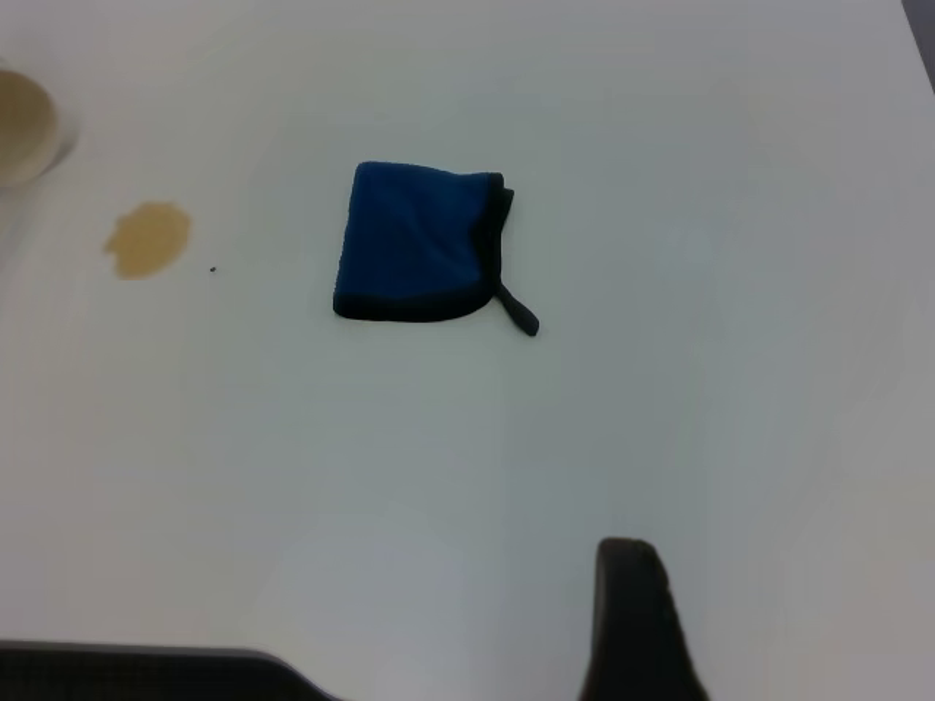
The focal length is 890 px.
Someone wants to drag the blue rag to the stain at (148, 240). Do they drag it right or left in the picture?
left
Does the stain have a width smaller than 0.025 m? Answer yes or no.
No.
